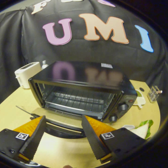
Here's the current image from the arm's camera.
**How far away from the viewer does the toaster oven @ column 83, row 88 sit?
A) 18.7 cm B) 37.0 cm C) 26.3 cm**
A

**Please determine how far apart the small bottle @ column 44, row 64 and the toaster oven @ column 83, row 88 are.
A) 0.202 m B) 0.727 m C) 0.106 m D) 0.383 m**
D

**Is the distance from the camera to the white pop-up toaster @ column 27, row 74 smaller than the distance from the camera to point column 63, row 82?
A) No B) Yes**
A

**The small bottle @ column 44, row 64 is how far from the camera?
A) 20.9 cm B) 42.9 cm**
B

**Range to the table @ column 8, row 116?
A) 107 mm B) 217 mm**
B

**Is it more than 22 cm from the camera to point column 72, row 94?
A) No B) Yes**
B

